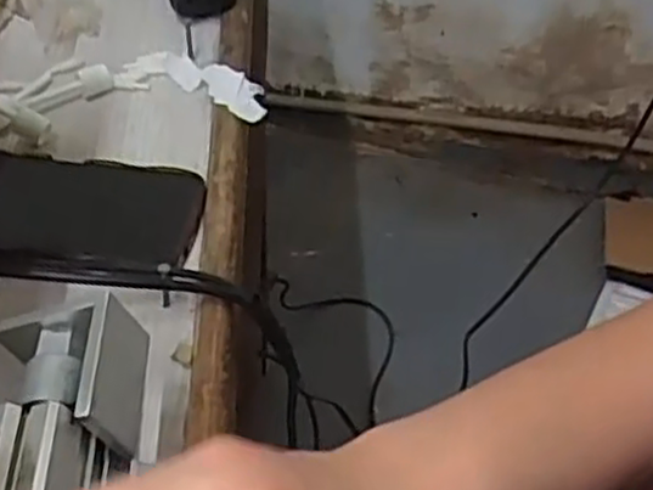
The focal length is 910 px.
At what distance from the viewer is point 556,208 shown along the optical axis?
1676mm

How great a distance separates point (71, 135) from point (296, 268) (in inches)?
37.49

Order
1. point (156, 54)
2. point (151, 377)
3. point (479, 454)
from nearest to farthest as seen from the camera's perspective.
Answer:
point (479, 454), point (151, 377), point (156, 54)

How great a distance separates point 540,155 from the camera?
1.64 m

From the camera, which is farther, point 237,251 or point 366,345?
point 366,345

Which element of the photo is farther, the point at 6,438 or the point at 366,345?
the point at 366,345

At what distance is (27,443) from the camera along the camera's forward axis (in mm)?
325

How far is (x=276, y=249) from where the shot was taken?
5.102 feet

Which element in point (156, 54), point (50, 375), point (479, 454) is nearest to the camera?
point (479, 454)

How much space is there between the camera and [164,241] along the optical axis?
0.53 metres

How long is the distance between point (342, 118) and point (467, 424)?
1.47m

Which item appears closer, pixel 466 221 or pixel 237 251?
pixel 237 251

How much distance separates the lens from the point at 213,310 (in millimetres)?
479

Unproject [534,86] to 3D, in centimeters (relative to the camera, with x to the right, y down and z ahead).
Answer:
(34.7, -26.6, 160.2)

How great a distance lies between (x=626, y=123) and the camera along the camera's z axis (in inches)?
61.47

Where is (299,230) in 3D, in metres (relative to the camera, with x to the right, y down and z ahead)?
(-0.048, -0.025, 1.596)

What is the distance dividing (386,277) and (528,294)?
227 mm

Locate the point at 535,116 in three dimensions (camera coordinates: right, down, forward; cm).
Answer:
(35.5, -22.0, 162.5)

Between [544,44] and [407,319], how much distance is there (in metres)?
0.49

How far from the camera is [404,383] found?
1444 mm

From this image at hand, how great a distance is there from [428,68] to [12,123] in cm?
113.8

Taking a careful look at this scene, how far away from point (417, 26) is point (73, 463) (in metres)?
1.34

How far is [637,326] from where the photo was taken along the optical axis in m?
0.36
